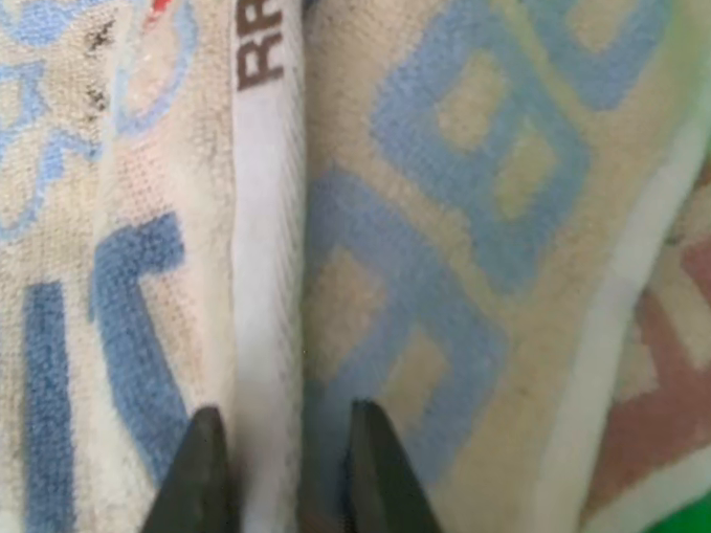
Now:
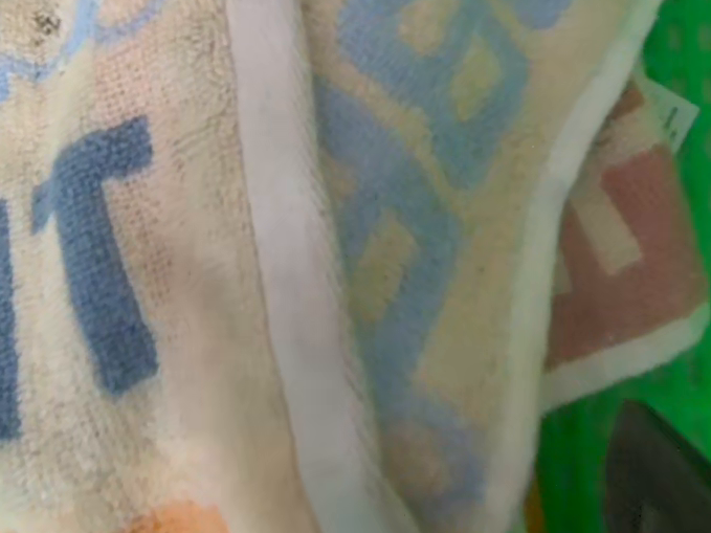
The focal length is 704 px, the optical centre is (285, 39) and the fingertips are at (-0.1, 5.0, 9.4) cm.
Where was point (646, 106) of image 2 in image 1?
out of view
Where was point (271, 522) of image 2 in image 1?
out of view
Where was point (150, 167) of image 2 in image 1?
[184, 264]
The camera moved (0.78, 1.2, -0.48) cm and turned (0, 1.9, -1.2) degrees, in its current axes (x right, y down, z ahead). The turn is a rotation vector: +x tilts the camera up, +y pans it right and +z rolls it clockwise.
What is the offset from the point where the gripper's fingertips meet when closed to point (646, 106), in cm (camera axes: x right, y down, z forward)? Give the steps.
In image 1: out of view, so can't triangulate
Depth by eye ≈ 13.5 cm
Right of the camera = (x - centre x) × depth / focal length = (646 - 285) × 13.5 / 704 = 6.9 cm
Down from the camera = (y - centre y) × depth / focal length = (106 - 39) × 13.5 / 704 = 1.3 cm
From the fingertips = (right, down, depth) - fingertips = (6.9, 1.3, 13.5) - (-0.1, 5.0, 9.4) = (7.0, -3.7, 4.1) cm
Between the fingers? no
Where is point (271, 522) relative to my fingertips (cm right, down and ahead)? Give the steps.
In image 1: out of view, so can't triangulate
Depth by eye ≈ 9.9 cm
Right of the camera ≈ -0.2 cm
Down from the camera ≈ 6.3 cm
From the fingertips = (right, down, depth) - fingertips = (-0.2, 6.3, 9.9) - (-0.1, 5.0, 9.4) = (-0.1, 1.3, 0.5) cm
Between the fingers? maybe
